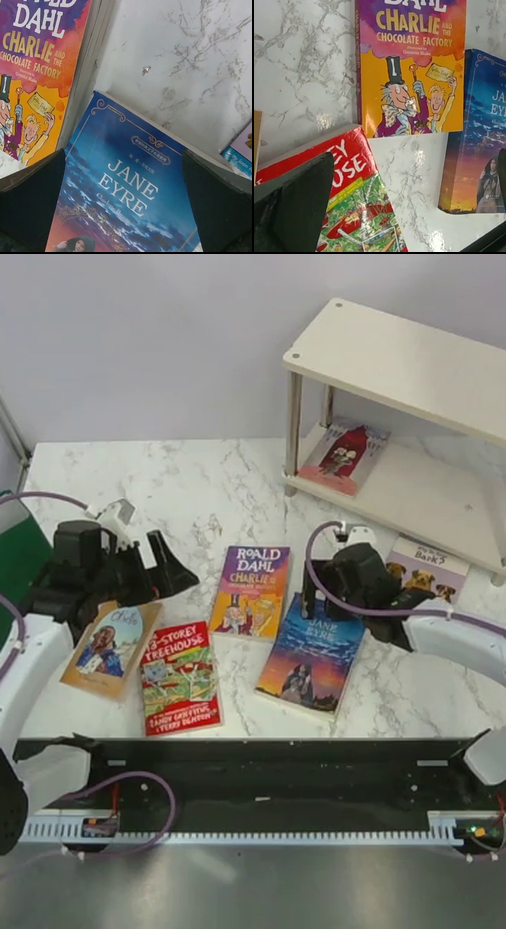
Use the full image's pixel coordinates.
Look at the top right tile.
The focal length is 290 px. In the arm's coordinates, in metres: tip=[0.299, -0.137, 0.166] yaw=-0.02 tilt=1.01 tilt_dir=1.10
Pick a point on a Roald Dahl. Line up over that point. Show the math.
Roald Dahl: at (410, 40)
Where the gripper would land: (332, 140)
Offset right in the image ≈ 0.086 m
Offset up in the image ≈ 0.104 m
Image right, in the arm's axes = (cos(yaw), sin(yaw)) = (cos(-0.02), sin(-0.02)) = (1.000, -0.020)
Image up, in the arm's axes = (-sin(yaw), cos(yaw)) = (0.020, 1.000)
Move = offset right · image right + offset up · image up = 0.086 · (1.000, -0.020) + 0.104 · (0.020, 1.000) = (0.088, 0.102) m
New position = tip + move = (0.299, -0.137) + (0.088, 0.102) = (0.387, -0.035) m
Distance to move = √(0.088² + 0.102²) = 0.135 m
Lined up to begin with (within 0.02 m)? 0.135 ≥ 0.02, so no
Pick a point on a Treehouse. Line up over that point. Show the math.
Treehouse: at (355, 229)
Where the gripper would land: (332, 140)
Offset right in the image ≈ 0.025 m
Offset up in the image ≈ -0.091 m
Image right, in the arm's axes = (cos(yaw), sin(yaw)) = (cos(-0.02), sin(-0.02)) = (1.000, -0.020)
Image up, in the arm's axes = (-sin(yaw), cos(yaw)) = (0.020, 1.000)
Move = offset right · image right + offset up · image up = 0.025 · (1.000, -0.020) + (-0.091) · (0.020, 1.000) = (0.023, -0.091) m
New position = tip + move = (0.299, -0.137) + (0.023, -0.091) = (0.322, -0.228) m
Distance to move = √(0.023² + (-0.091)²) = 0.094 m
Lined up to begin with (within 0.02 m)? 0.094 ≥ 0.02, so no
